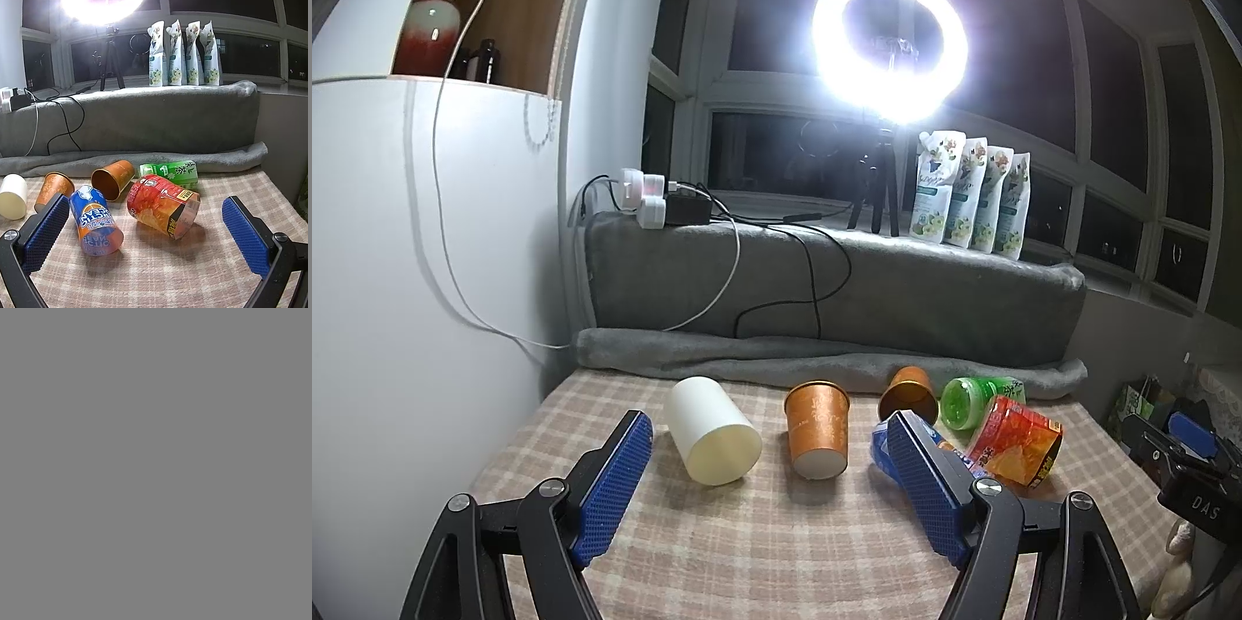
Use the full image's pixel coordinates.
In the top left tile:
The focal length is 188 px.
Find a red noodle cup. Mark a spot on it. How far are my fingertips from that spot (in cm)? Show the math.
Where the fingertips would meet: at (145, 195), depth ≈ 12.9 cm
Red noodle cup: at (162, 205), depth ≈ 25.3 cm
Forward = object depth − fingertip depth = 25.3 − 12.9 = 12.4 cm
Right of the fingertips ≈ 2.5 cm
Down from the fingertips ≈ 5.0 cm
Straight-line distance = √(forward² + right² + down²) = √(12.4² + 2.5² + 5.0²) = 13.6 cm
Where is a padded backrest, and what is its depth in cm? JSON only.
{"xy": [127, 124], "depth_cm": 46.1}
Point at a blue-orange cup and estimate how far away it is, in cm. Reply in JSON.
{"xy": [94, 221], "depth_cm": 23.7}
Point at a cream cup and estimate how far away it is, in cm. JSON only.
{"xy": [12, 200], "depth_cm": 29.8}
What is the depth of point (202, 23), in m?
0.980
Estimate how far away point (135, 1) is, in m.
0.426
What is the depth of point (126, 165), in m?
0.408
